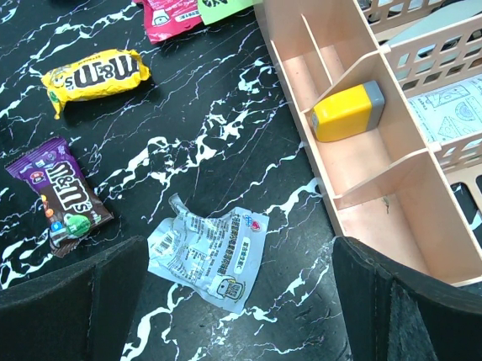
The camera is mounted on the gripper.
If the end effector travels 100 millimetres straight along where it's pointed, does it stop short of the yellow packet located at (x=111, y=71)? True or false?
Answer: True
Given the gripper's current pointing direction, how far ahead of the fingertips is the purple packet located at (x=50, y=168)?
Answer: About 159 millimetres.
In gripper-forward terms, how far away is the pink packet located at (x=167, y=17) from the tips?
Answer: 315 millimetres more.
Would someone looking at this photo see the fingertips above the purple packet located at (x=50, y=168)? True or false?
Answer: False.
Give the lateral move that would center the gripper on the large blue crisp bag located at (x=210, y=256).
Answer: 30 millimetres left, more or less.
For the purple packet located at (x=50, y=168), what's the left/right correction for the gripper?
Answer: Roughly 199 millimetres left for the purple packet located at (x=50, y=168).
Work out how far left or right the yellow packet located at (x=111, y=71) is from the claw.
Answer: Approximately 144 millimetres left.
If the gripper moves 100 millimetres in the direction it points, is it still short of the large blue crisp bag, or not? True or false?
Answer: False
